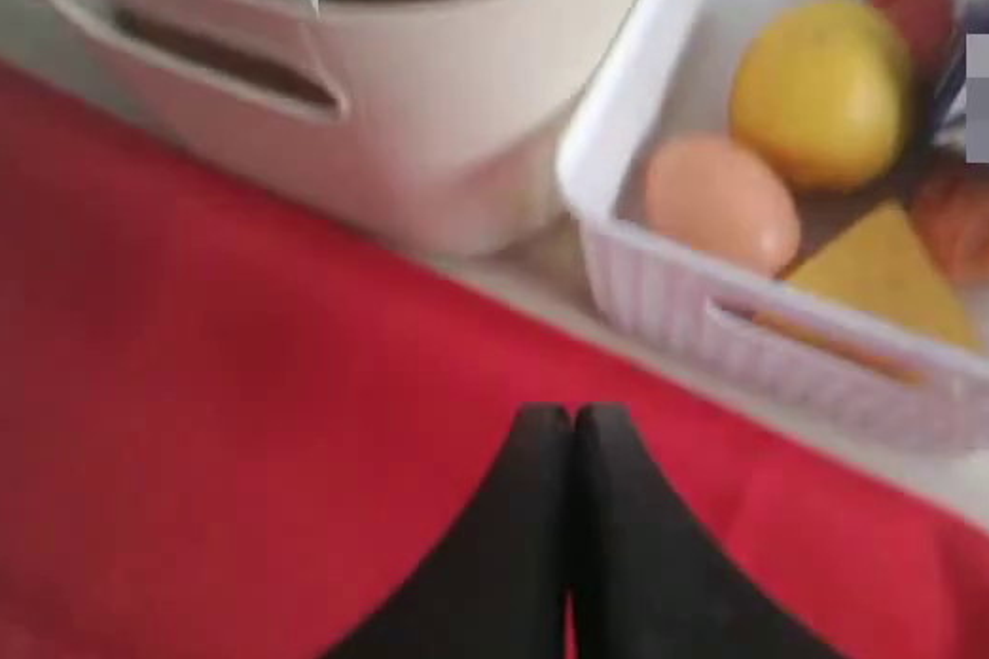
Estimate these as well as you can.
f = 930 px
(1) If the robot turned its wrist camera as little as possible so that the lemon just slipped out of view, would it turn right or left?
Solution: Left
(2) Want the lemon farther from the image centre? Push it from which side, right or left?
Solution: Left
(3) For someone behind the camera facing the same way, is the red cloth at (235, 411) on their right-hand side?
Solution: No
